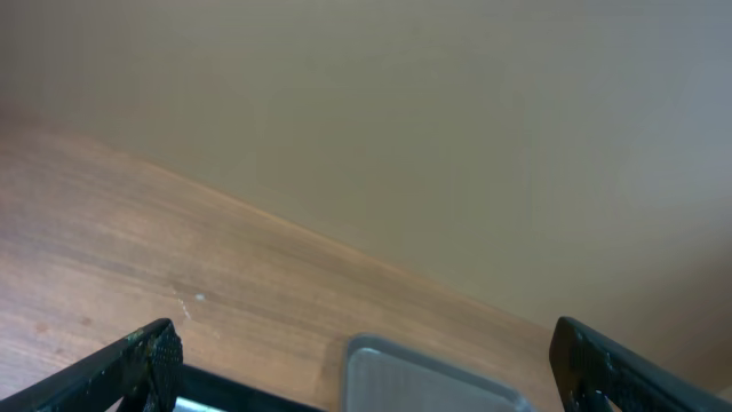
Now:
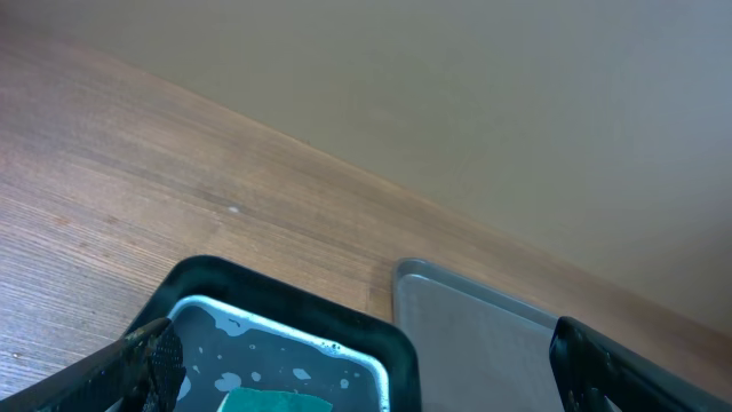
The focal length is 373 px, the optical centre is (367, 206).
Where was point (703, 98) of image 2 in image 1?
[626, 177]
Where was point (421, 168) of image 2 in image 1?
[382, 236]
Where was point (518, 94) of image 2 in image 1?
[465, 173]
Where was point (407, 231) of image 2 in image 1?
[365, 302]
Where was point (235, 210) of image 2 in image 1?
[201, 297]
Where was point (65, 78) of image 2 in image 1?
[50, 171]
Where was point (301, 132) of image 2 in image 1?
[270, 205]
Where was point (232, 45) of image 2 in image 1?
[206, 131]
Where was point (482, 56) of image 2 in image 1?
[431, 142]
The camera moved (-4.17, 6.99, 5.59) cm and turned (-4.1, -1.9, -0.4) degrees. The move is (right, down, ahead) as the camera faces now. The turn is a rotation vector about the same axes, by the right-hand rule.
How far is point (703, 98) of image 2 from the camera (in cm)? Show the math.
Same point in image 1: (626, 177)
Lens distortion: small
With the camera's turn undone = (626, 177) rotated by (4.1, 1.9, 0.4) degrees = (647, 151)
Disparity in x = 647 - 703 = -56 px
Pixels from centre = 647 - 367 = 280 px
Depth = (focal length * move right - pixels from centre * move ahead) / disparity = (373 * (-4.17) - 280 * 5.59) / (-56) = (-1555.41 - 1565.2) / (-56) = -3120.61 / (-56) = 55.7 cm
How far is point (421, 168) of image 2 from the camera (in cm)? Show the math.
Same point in image 1: (382, 236)
Lens distortion: small
With the camera's turn undone = (382, 236) rotated by (4.1, 1.9, 0.4) degrees = (394, 209)
Disparity in y = 209 - 168 = 41 px
Pixels from centre = 209 - 206 = 3 px
Depth = (focal length * move down - pixels from centre * move ahead) / disparity = (373 * 6.99 - 3 * 5.59) / 41 = (2607.27 - 16.77) / 41 = 2590.5 / 41 = 63.2 cm
